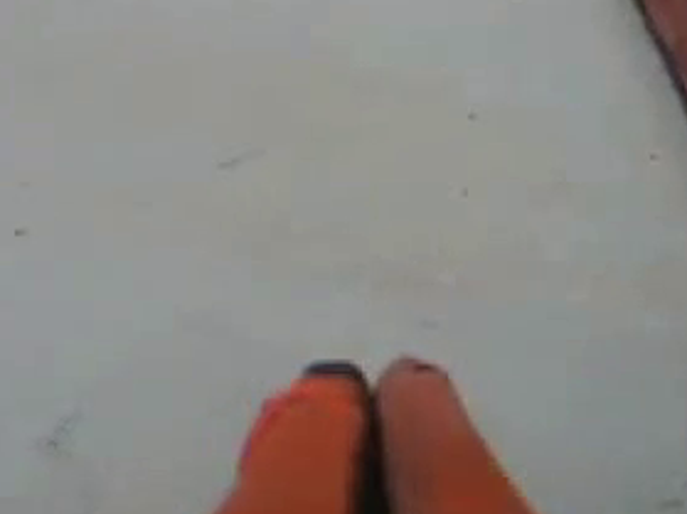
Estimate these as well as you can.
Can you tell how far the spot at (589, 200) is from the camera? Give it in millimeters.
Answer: Looks like 268 mm.
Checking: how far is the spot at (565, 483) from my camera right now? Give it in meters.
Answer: Depth: 0.255 m.
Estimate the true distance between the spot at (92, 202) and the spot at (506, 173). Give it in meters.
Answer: Around 0.090 m, point to point.
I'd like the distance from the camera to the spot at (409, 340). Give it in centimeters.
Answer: Estimated at 25.8 cm.
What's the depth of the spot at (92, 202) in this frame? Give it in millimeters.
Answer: The camera is 256 mm from the spot at (92, 202).
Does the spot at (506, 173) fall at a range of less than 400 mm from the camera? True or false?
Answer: True.
